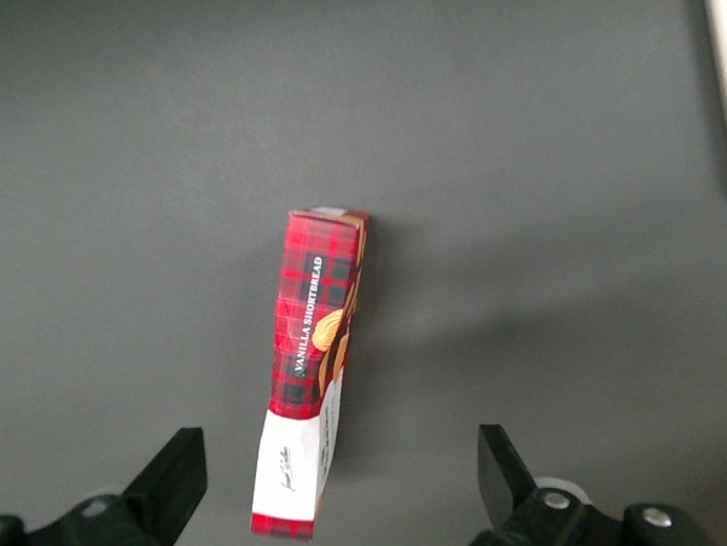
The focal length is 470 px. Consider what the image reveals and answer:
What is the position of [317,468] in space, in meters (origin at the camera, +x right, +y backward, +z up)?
(-0.029, -0.292, -0.123)

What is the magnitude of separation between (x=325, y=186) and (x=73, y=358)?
25.6cm

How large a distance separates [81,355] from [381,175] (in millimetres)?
289

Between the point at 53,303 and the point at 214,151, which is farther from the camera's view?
the point at 53,303

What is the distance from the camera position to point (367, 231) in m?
0.364

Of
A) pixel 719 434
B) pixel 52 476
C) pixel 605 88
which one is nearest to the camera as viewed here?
pixel 605 88

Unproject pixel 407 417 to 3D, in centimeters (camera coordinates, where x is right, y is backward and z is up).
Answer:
(3.7, -38.7, -12.0)

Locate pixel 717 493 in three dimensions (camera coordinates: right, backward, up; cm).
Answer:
(29.9, -38.5, -18.6)

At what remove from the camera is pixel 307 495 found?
29.4cm

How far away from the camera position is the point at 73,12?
0.350m

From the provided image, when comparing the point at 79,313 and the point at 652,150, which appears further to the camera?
the point at 79,313

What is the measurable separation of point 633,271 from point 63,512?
52.7cm

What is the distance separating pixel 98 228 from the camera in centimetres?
37.5

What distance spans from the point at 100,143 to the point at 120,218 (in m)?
0.058

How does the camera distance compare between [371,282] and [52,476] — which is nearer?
[371,282]

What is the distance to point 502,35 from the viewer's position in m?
0.337

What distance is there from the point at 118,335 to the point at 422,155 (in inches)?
11.24

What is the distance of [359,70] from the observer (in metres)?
0.346

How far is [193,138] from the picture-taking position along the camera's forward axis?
0.360 m

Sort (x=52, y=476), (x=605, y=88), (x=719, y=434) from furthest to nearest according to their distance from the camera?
1. (x=52, y=476)
2. (x=719, y=434)
3. (x=605, y=88)

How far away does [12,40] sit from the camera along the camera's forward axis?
1.166 ft

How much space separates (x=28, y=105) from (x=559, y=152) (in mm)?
405

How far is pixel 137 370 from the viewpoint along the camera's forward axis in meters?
0.393
